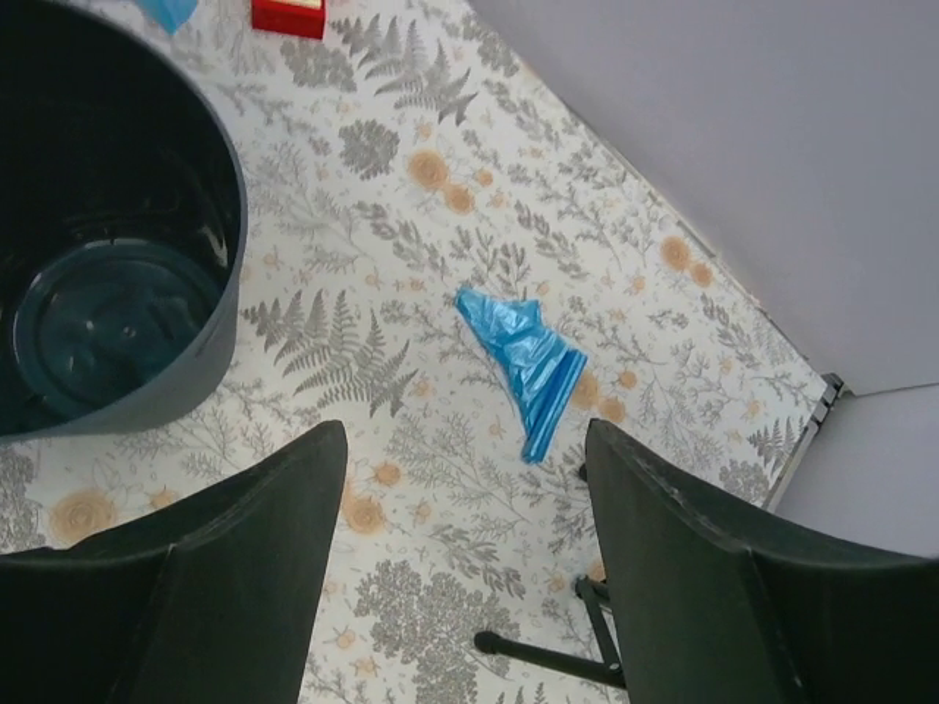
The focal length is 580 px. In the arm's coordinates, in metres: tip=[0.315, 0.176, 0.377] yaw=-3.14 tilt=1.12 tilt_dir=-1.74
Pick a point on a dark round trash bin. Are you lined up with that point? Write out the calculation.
Dark round trash bin: at (122, 187)
Where the gripper would land if lowered vertically: (329, 471)
Gap right in the image ≈ -0.158 m
Gap up in the image ≈ 0.184 m
Image right, in the arm's axes = (cos(yaw), sin(yaw)) = (cos(-3.14), sin(-3.14)) = (-1.000, -0.002)
Image up, in the arm's axes = (-sin(yaw), cos(yaw)) = (0.002, -1.000)
Move = gap right × image right + gap up × image up = -0.158 × (-1.000, -0.002) + 0.184 × (0.002, -1.000) = (0.158, -0.184) m
New position = tip + move = (0.315, 0.176) + (0.158, -0.184) = (0.473, -0.008) m
Length of the move = √(0.158² + (-0.184)²) = 0.243 m
Lined up (within 0.02 m)? 0.243 ≥ 0.02, so no
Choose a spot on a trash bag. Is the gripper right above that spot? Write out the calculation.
Trash bag: at (543, 365)
Where the gripper would land if lowered vertically: (329, 471)
Gap right in the image ≈ 0.191 m
Gap up in the image ≈ 0.101 m
Image right, in the arm's axes = (cos(yaw), sin(yaw)) = (cos(-3.14), sin(-3.14)) = (-1.000, -0.002)
Image up, in the arm's axes = (-sin(yaw), cos(yaw)) = (0.002, -1.000)
Move = gap right × image right + gap up × image up = 0.191 × (-1.000, -0.002) + 0.101 × (0.002, -1.000) = (-0.191, -0.101) m
New position = tip + move = (0.315, 0.176) + (-0.191, -0.101) = (0.124, 0.075) m
Length of the move = √((-0.191)² + (-0.101)²) = 0.216 m
Lined up (within 0.02 m)? 0.216 ≥ 0.02, so no
